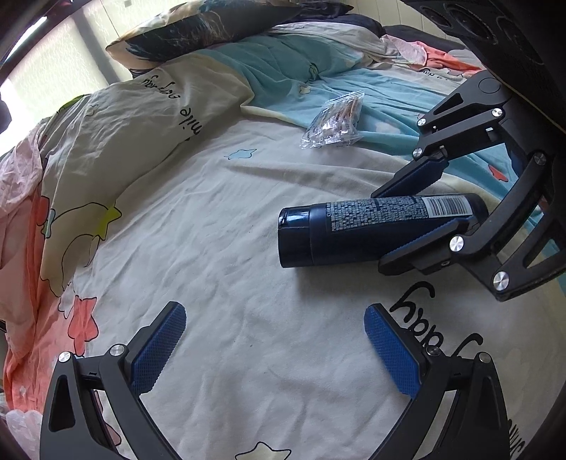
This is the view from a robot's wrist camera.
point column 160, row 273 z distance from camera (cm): 16.7
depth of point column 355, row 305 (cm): 11.7
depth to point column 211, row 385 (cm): 11.1
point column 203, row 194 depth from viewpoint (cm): 20.6
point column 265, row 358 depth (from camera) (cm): 11.4
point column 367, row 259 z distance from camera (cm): 11.3
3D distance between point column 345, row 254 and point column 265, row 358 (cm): 7.5
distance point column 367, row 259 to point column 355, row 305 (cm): 2.8
